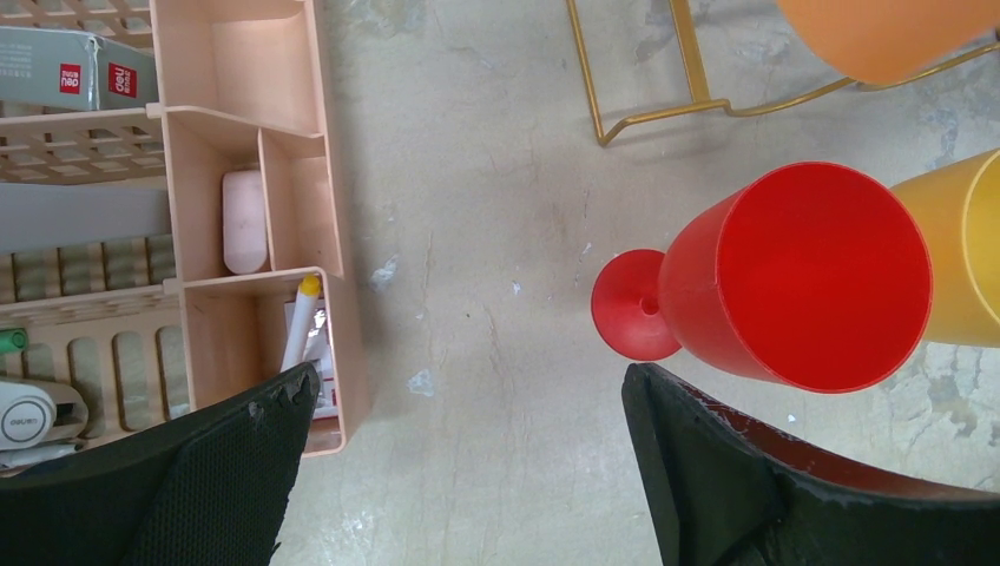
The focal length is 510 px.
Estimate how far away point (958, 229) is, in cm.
18.4
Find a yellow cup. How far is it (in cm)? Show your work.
Pixel: (949, 197)
Endpoints: (946, 166), (946, 342)
Size in pixels = 342 − 166 = 176 px
Physical size ≈ 7.2 cm
Distance = focal length × physical size ÷ size in pixels = 510 × 7.2 ÷ 176 = 20.9 cm
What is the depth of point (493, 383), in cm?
32.3
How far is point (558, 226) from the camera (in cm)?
33.5
